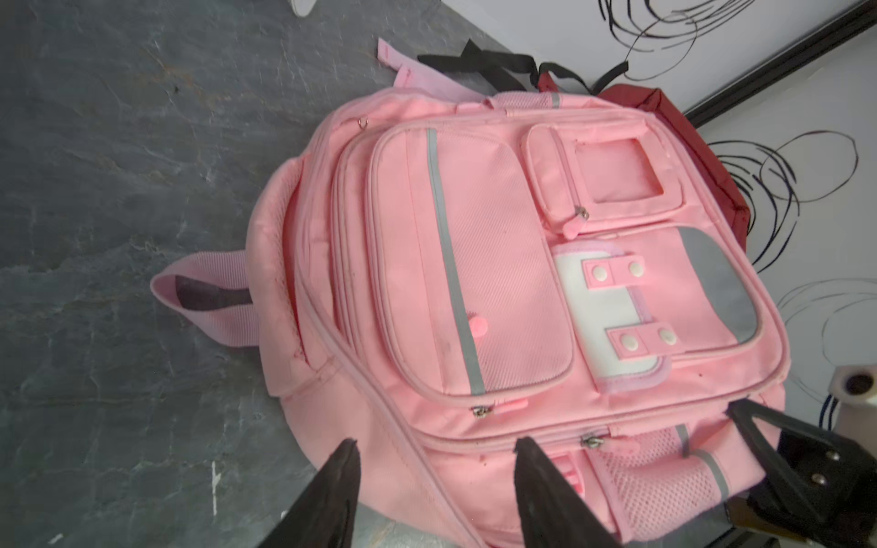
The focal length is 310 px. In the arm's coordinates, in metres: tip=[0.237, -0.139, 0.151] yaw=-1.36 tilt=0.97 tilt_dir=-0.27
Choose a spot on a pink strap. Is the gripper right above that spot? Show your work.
Pink strap: at (229, 324)
Going straight down, the gripper lands at: (351, 430)
Offset right in the image ≈ -0.062 m
Offset up in the image ≈ 0.054 m
Image right, in the arm's axes = (cos(yaw), sin(yaw)) = (cos(-1.36), sin(-1.36)) = (0.209, -0.978)
Image up, in the arm's axes = (-sin(yaw), cos(yaw)) = (0.978, 0.209)
Move = offset right * image right + offset up * image up = -0.062 * (0.209, -0.978) + 0.054 * (0.978, 0.209) = (0.040, 0.072) m
New position = tip + move = (0.237, -0.139) + (0.040, 0.072) = (0.277, -0.067) m
Length of the move = sqrt(0.040^2 + 0.072^2) = 0.082 m
Lined up (within 0.02 m)? 0.082 >= 0.02, so no
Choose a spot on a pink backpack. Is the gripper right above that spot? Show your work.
Pink backpack: at (498, 275)
Going straight down, the gripper lands at: (351, 430)
Offset right in the image ≈ 0.096 m
Offset up in the image ≈ 0.093 m
Image right, in the arm's axes = (cos(yaw), sin(yaw)) = (cos(-1.36), sin(-1.36)) = (0.209, -0.978)
Image up, in the arm's axes = (-sin(yaw), cos(yaw)) = (0.978, 0.209)
Move = offset right * image right + offset up * image up = 0.096 * (0.209, -0.978) + 0.093 * (0.978, 0.209) = (0.111, -0.074) m
New position = tip + move = (0.237, -0.139) + (0.111, -0.074) = (0.348, -0.213) m
Length of the move = sqrt(0.111^2 + (-0.074)^2) = 0.133 m
Lined up (within 0.02 m)? 0.133 >= 0.02, so no
